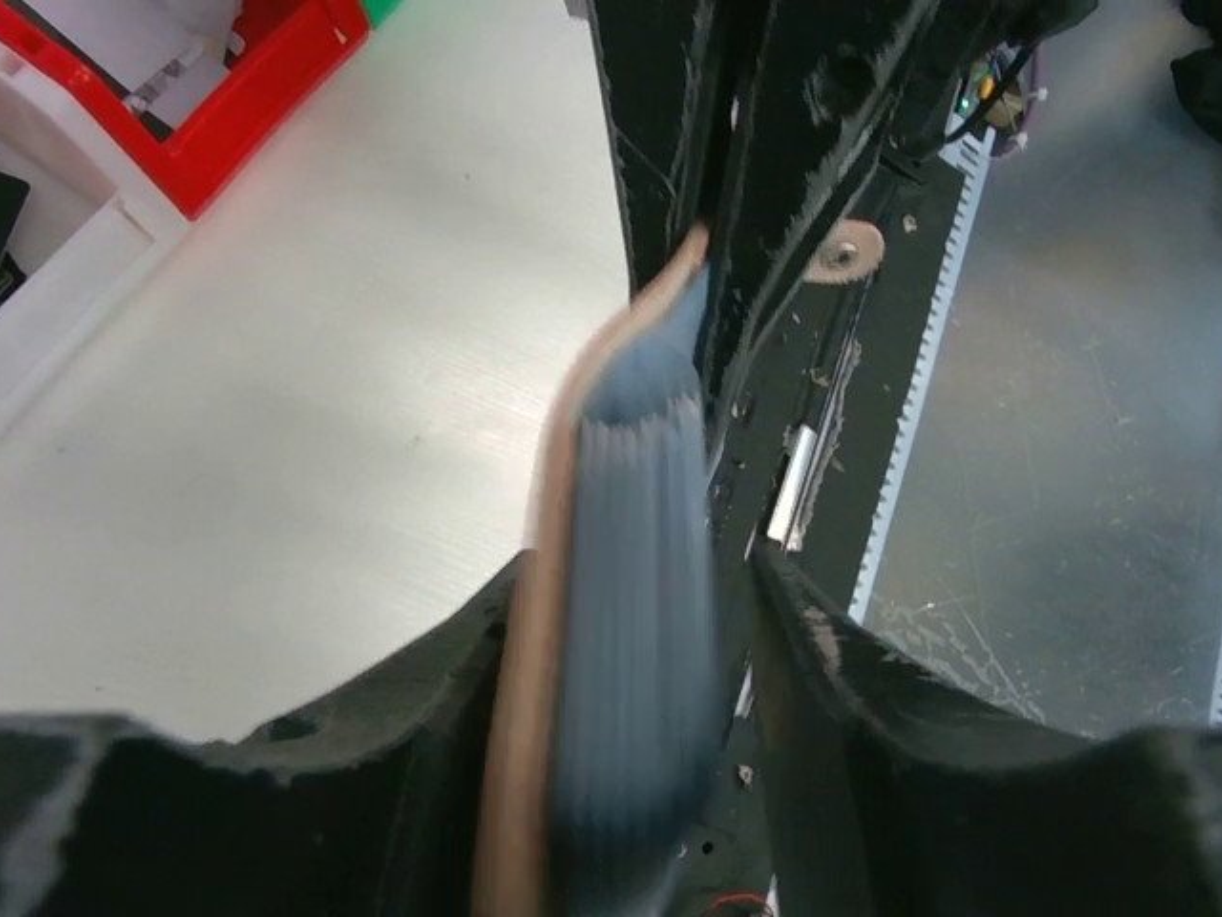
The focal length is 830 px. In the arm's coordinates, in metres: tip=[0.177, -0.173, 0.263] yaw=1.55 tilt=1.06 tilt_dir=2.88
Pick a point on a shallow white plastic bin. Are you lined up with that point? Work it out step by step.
Shallow white plastic bin: at (102, 228)
Spot straight below the gripper: (433, 568)
Gap right in the picture ≈ -0.131 m
Gap up in the picture ≈ 0.124 m
Picture right, in the arm's axes = (cos(yaw), sin(yaw)) = (cos(1.55), sin(1.55)) = (0.021, 1.000)
Picture up, in the arm's axes = (-sin(yaw), cos(yaw)) = (-1.000, 0.021)
Move = gap right × picture right + gap up × picture up = -0.131 × (0.021, 1.000) + 0.124 × (-1.000, 0.021) = (-0.127, -0.128) m
Target = tip + move = (0.177, -0.173) + (-0.127, -0.128) = (0.050, -0.301) m
Length of the move = √((-0.127)² + (-0.128)²) = 0.180 m
Lined up (within 0.02 m)? 0.180 ≥ 0.02, so no
